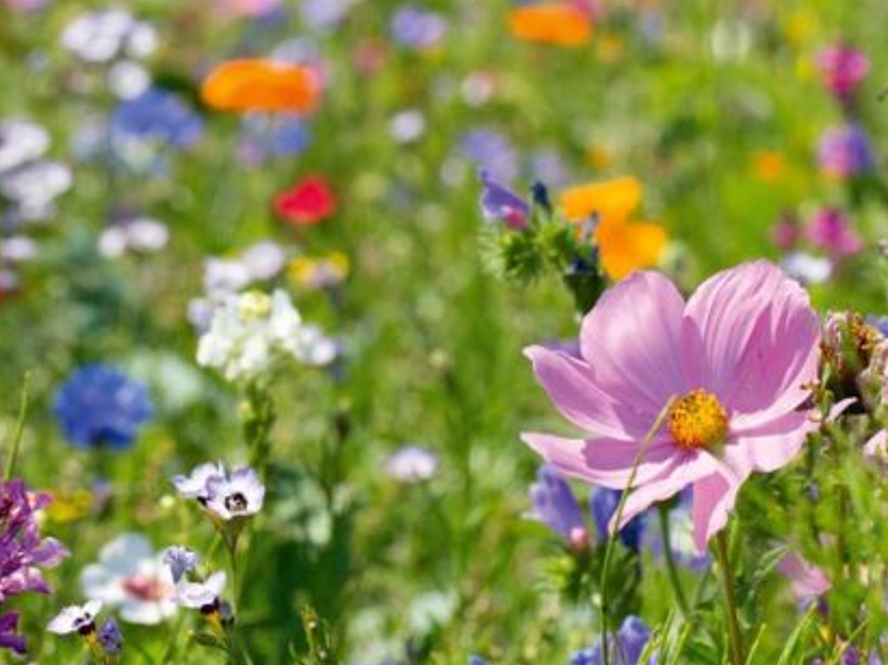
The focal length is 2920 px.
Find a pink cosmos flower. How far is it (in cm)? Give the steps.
Position in the image: (685, 388)
Endpoints: (540, 455), (819, 323)
Span in the image = √((819 - 540)² + (455 - 323)²) = 309 px
Real span ≈ 7.0 cm
Depth = focal length × real span / span in the image = 2920 × 7.0 / 309 = 66.1 cm
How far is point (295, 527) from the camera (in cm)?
92.6
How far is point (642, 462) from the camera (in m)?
0.66
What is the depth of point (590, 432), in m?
0.67
